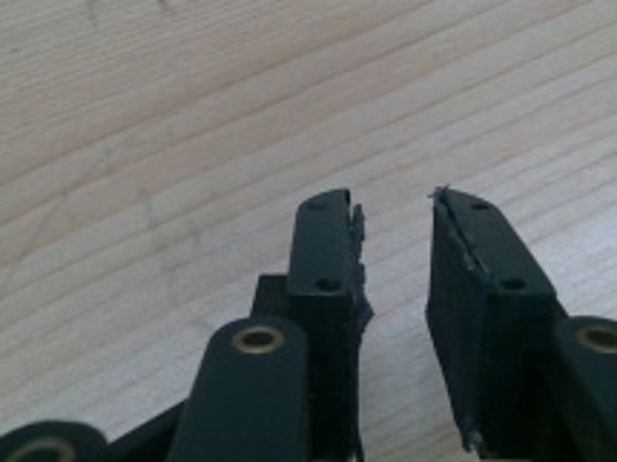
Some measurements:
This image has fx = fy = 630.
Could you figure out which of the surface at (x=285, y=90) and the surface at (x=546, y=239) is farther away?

The surface at (x=285, y=90).

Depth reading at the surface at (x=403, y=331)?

135 millimeters.

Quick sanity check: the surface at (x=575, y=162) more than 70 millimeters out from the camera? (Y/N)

Y.

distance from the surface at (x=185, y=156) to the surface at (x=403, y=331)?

70 millimeters.

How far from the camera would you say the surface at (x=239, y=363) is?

67 millimeters.

